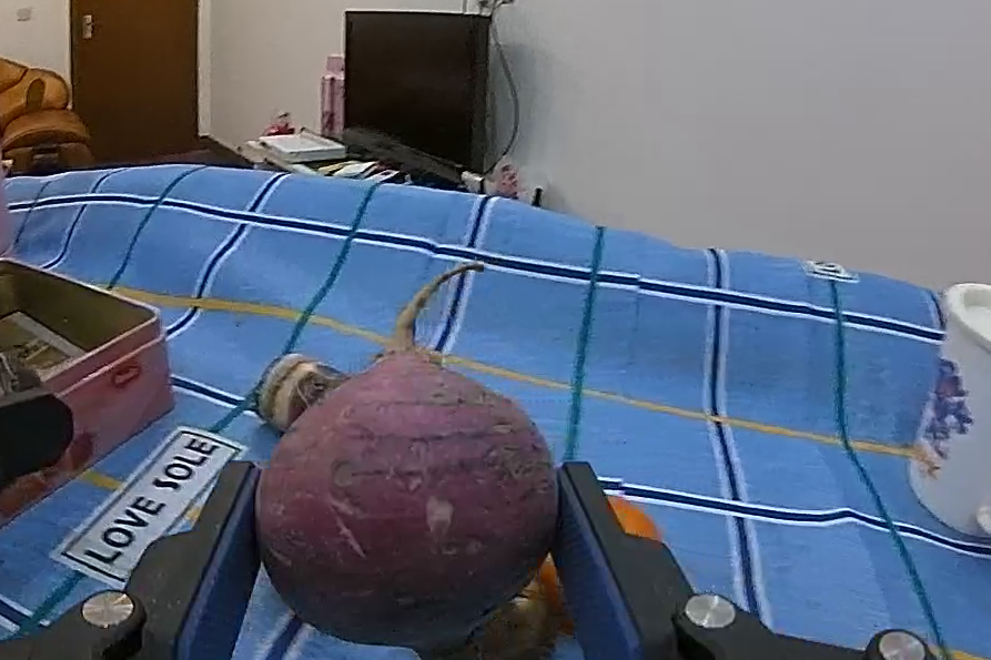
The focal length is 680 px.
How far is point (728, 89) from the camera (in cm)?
127.2
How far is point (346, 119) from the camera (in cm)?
237.9
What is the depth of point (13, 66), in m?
3.321
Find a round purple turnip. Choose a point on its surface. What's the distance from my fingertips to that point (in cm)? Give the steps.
Where the fingertips would meet: pixel (408, 490), depth ≈ 12.9 cm
Round purple turnip: pixel (407, 515), depth ≈ 9.0 cm
Ahead = object depth - fingertip depth = 9.0 - 12.9 = -3.9 cm
Right of the fingertips ≈ 0.0 cm
Down from the fingertips ≈ -0.8 cm
Distance = √(ahead² + right² + down²) = √((-3.9)² + 0.0² + (-0.8)²) = 4.0 cm
